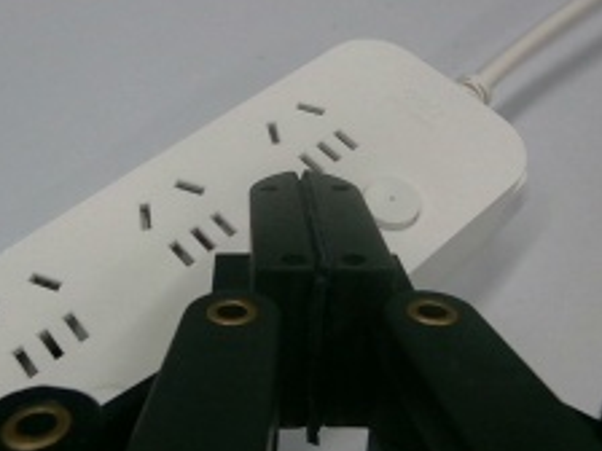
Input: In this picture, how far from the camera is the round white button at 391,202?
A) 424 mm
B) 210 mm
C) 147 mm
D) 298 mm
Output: C) 147 mm
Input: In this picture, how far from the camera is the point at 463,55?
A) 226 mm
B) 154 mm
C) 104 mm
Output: A) 226 mm
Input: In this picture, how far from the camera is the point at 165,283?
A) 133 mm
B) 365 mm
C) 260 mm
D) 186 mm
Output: A) 133 mm
